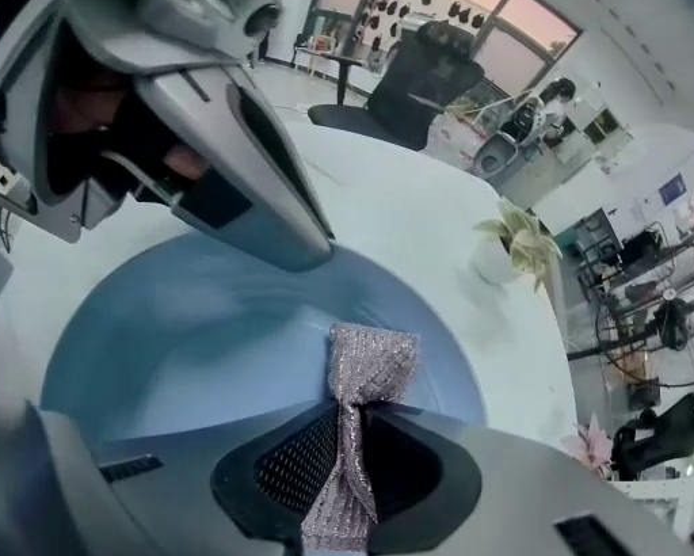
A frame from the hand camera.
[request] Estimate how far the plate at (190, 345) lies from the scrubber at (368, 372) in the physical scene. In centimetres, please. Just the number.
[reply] 10.4
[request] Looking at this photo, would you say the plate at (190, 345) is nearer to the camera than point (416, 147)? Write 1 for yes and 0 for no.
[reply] 1
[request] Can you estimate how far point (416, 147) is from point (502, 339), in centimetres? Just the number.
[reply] 115.9
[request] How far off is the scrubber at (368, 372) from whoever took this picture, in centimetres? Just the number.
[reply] 10.2
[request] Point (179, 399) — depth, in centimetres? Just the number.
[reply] 8.4
